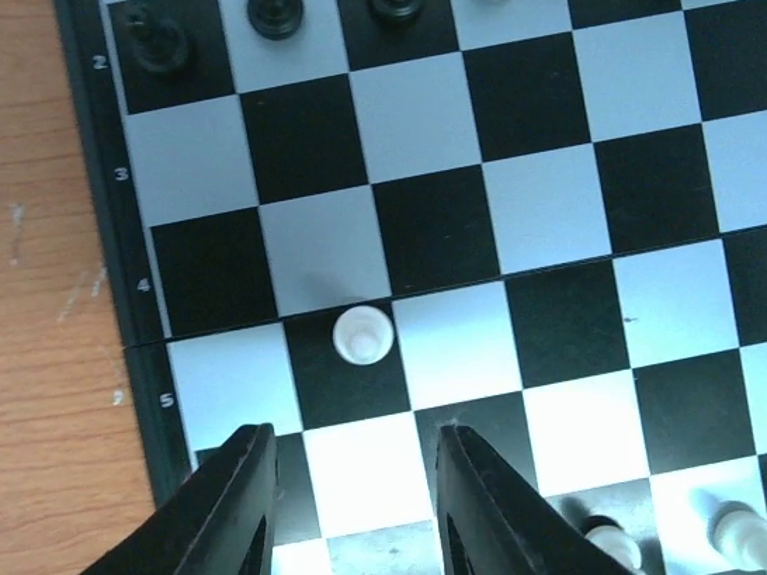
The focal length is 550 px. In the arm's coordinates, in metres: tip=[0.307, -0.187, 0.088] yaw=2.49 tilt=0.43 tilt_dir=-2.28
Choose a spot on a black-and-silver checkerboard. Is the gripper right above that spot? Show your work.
Black-and-silver checkerboard: pixel (554, 172)
Where the gripper would land: (353, 381)
Offset right in the image ≈ 0.056 m
Offset up in the image ≈ 0.058 m
Image right, in the arm's axes = (cos(yaw), sin(yaw)) = (cos(2.49), sin(2.49)) = (-0.795, 0.606)
Image up, in the arm's axes = (-sin(yaw), cos(yaw)) = (-0.606, -0.795)
Move = offset right × image right + offset up × image up = 0.056 × (-0.795, 0.606) + 0.058 × (-0.606, -0.795) = (-0.080, -0.012) m
Target = tip + move = (0.307, -0.187) + (-0.080, -0.012) = (0.227, -0.199) m
Distance to move = √((-0.080)² + (-0.012)²) = 0.081 m
Lined up (within 0.02 m)? 0.081 ≥ 0.02, so no
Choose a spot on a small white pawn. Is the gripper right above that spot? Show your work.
Small white pawn: pixel (364, 331)
Where the gripper would land: (353, 381)
Offset right in the image ≈ 0.003 m
Offset up in the image ≈ 0.015 m
Image right, in the arm's axes = (cos(yaw), sin(yaw)) = (cos(2.49), sin(2.49)) = (-0.795, 0.606)
Image up, in the arm's axes = (-sin(yaw), cos(yaw)) = (-0.606, -0.795)
Move = offset right × image right + offset up × image up = 0.003 × (-0.795, 0.606) + 0.015 × (-0.606, -0.795) = (-0.011, -0.010) m
Target = tip + move = (0.307, -0.187) + (-0.011, -0.010) = (0.296, -0.197) m
Distance to move = √((-0.011)² + (-0.010)²) = 0.015 m
Lined up (within 0.02 m)? 0.015 < 0.02, so yes
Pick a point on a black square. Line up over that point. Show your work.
Black square: pixel (523, 82)
Where the gripper would land: (353, 381)
Offset right in the image ≈ 0.048 m
Offset up in the image ≈ 0.083 m
Image right, in the arm's axes = (cos(yaw), sin(yaw)) = (cos(2.49), sin(2.49)) = (-0.795, 0.606)
Image up, in the arm's axes = (-sin(yaw), cos(yaw)) = (-0.606, -0.795)
Move = offset right × image right + offset up × image up = 0.048 × (-0.795, 0.606) + 0.083 × (-0.606, -0.795) = (-0.088, -0.037) m
Target = tip + move = (0.307, -0.187) + (-0.088, -0.037) = (0.219, -0.224) m
Distance to move = √((-0.088)² + (-0.037)²) = 0.095 m
Lined up already (within 0.02 m)? 0.095 ≥ 0.02, so no
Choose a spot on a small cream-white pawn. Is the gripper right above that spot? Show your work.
Small cream-white pawn: pixel (745, 537)
Where the gripper would land: (353, 381)
Offset right in the image ≈ 0.108 m
Offset up in the image ≈ -0.043 m
Image right, in the arm's axes = (cos(yaw), sin(yaw)) = (cos(2.49), sin(2.49)) = (-0.795, 0.606)
Image up, in the arm's axes = (-sin(yaw), cos(yaw)) = (-0.606, -0.795)
Move = offset right × image right + offset up × image up = 0.108 × (-0.795, 0.606) + (-0.043) × (-0.606, -0.795) = (-0.060, 0.100) m
Target = tip + move = (0.307, -0.187) + (-0.060, 0.100) = (0.247, -0.087) m
Distance to move = √((-0.060)² + 0.100²) = 0.117 m
Lined up (within 0.02 m)? 0.117 ≥ 0.02, so no
